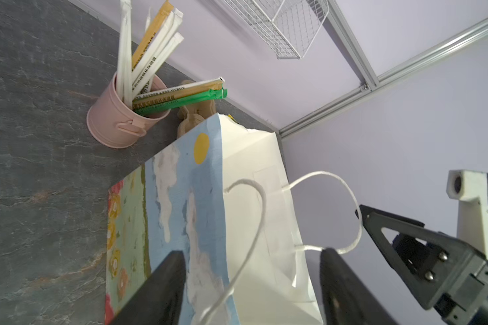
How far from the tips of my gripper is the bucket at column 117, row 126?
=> 33.4 centimeters.
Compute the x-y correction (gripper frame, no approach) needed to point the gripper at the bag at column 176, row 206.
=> 7.2 centimeters left, then 7.8 centimeters down.
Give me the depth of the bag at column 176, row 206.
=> 23.3 centimeters.
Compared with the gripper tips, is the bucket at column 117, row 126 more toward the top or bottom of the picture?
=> Top.
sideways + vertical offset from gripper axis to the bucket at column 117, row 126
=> 20.2 centimeters left, then 5.6 centimeters down.
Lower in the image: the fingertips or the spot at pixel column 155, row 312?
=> The spot at pixel column 155, row 312.
